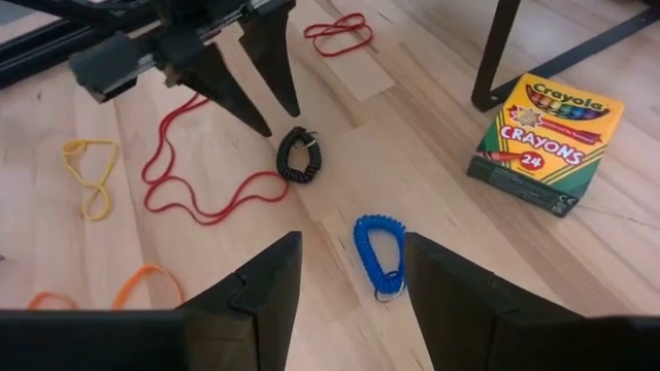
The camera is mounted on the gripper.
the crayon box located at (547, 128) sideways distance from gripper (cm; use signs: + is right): 14.9
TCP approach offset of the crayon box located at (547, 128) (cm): 14.5
